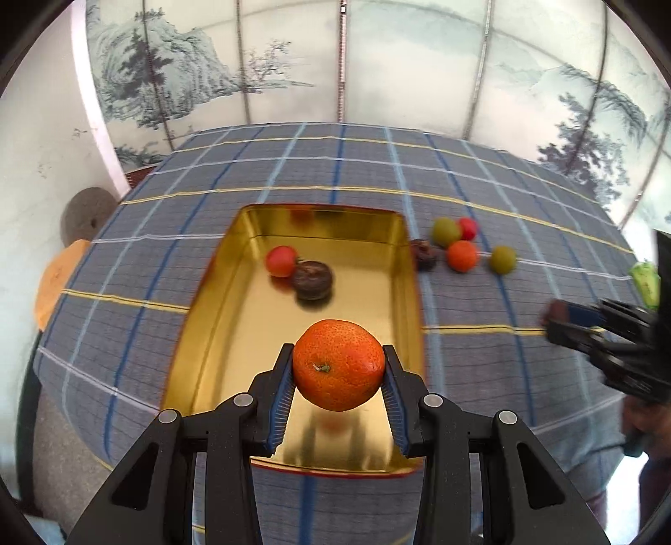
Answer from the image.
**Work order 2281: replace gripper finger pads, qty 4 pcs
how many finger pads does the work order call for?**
It calls for 4 pcs.

**20 inches — is the surface at 245,282 closer than that to the camera? Yes or no?**
yes

**Camera distance of the dark purple fruit at 313,280?**
Approximately 9.1 inches.

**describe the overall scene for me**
A black gripper is holding an orange citrus fruit above a shiny gold tray on a table with a plaid cloth. Other small round fruits sit in the tray and on the cloth, and a second black gripper is at the right. Panels painted with misty mountains and trees stand behind the table.

**Which one's further back, the gold tin tray at 197,331 or the orange mandarin at 339,364?**
I'd go with the gold tin tray.

**Determine the distance from the dark purple fruit at 313,280 to the surface at 355,305.**
Estimated: 1.9 inches.

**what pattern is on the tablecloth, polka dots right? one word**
Plaid

